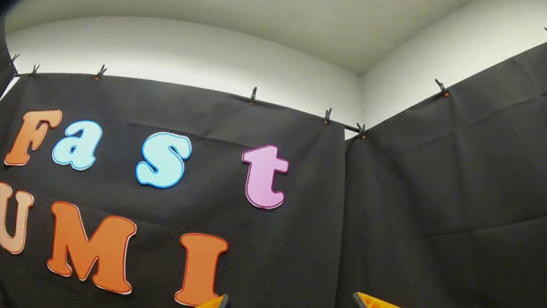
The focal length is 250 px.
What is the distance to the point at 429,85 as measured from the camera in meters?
1.250

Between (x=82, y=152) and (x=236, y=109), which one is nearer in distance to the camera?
(x=82, y=152)

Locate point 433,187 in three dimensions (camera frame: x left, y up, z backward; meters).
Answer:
(-0.501, -0.091, -0.671)

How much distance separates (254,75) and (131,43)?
3.470 ft

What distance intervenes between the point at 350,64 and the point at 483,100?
166.3cm

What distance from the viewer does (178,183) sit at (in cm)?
76.5

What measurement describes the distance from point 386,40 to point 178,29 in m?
1.640

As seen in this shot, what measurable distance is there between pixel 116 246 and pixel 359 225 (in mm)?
864

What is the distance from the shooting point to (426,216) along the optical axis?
0.652 meters

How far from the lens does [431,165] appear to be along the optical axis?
716 millimetres

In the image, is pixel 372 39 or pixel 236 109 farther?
pixel 372 39

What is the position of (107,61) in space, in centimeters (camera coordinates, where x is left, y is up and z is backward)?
(120.9, 87.3, -145.4)

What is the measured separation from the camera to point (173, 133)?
0.843 m

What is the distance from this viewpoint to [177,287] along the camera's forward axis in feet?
2.039

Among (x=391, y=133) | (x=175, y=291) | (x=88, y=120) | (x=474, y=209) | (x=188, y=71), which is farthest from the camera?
(x=188, y=71)

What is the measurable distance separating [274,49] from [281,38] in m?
0.165

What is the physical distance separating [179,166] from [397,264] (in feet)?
2.613

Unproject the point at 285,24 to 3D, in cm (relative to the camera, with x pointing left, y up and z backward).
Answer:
(-8.5, 125.8, -185.5)

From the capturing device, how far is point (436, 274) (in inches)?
20.37

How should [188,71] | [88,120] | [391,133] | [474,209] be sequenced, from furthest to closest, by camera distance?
[188,71], [391,133], [88,120], [474,209]

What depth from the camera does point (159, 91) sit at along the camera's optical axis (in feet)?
3.036

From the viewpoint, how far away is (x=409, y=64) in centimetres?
150.0
